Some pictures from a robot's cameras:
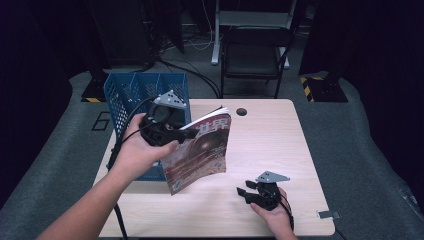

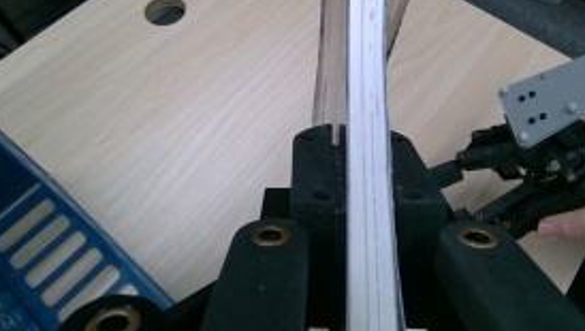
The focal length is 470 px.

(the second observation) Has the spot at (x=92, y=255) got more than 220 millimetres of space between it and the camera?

Yes.

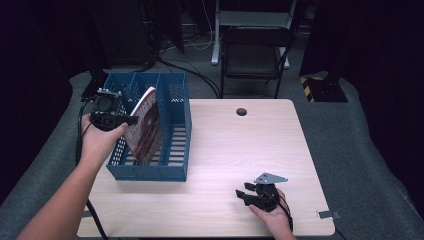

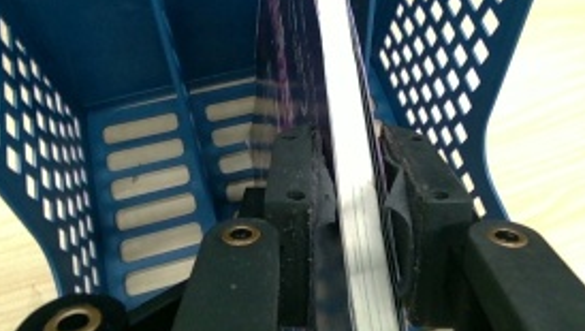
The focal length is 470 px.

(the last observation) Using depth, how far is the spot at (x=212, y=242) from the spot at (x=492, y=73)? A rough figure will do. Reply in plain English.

Just about 227 millimetres.

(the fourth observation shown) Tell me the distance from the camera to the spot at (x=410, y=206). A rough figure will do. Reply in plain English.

That's 82 millimetres.

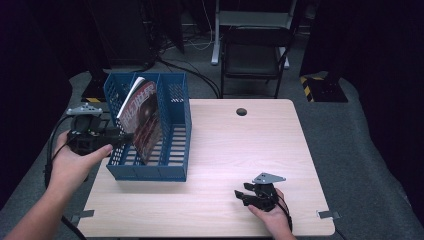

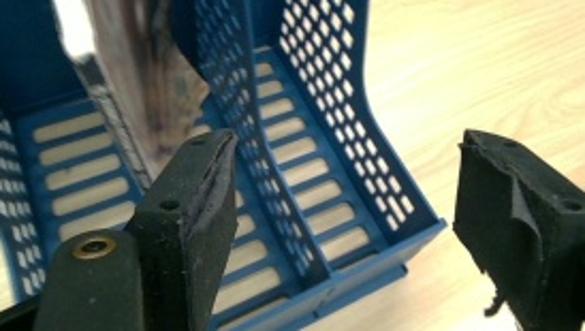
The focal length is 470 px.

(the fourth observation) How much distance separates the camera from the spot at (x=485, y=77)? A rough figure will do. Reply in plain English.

It's roughly 259 millimetres from the lens.

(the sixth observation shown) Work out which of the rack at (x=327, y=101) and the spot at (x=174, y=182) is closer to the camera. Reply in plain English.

The spot at (x=174, y=182) is the nearer one.

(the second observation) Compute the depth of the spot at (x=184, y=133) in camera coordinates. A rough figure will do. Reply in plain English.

Close to 480 millimetres.

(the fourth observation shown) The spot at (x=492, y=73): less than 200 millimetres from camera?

No.

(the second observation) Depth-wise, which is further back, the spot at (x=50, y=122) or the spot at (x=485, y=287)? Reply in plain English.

The spot at (x=50, y=122), by depth.

